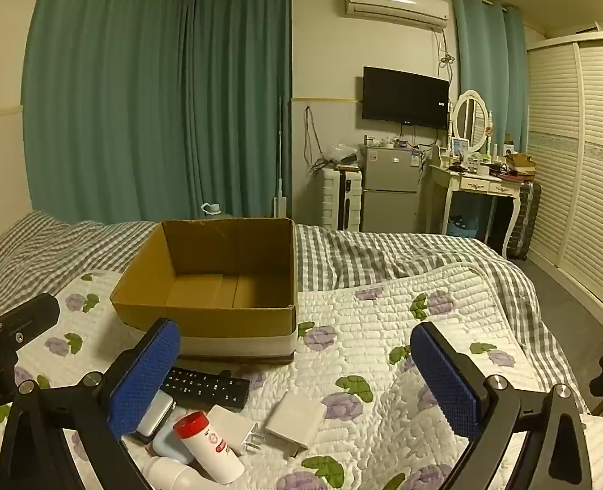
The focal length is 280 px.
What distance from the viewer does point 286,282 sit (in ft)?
1.511

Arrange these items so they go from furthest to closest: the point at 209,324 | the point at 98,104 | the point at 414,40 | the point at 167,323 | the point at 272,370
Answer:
1. the point at 414,40
2. the point at 98,104
3. the point at 272,370
4. the point at 209,324
5. the point at 167,323

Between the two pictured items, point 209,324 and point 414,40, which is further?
point 414,40

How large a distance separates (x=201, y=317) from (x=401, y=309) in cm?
29.0

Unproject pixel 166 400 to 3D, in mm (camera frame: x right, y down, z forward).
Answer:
(-153, 177, 251)

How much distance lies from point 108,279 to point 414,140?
2.248 meters

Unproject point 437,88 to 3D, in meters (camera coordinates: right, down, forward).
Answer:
(1.112, -1.259, 1.781)

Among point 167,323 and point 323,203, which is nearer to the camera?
point 167,323

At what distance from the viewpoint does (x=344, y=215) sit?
1894 mm

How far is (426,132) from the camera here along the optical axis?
1.979m

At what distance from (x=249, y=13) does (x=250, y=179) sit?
151.6 centimetres

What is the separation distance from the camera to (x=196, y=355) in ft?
1.008

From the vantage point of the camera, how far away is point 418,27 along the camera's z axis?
1637mm

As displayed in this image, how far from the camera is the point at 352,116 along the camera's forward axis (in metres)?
1.998

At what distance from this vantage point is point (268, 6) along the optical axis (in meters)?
1.665

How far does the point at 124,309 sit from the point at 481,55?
9.173 ft

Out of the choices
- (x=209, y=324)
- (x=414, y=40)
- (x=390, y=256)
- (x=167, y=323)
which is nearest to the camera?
(x=167, y=323)

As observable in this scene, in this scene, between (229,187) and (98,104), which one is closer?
(98,104)

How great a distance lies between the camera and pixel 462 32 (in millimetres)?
1535

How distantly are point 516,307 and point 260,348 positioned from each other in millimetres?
392

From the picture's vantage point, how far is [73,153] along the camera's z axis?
0.941 m

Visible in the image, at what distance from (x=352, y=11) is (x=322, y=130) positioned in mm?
1096

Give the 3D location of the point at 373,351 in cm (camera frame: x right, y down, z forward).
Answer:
(9.8, 14.4, 34.6)
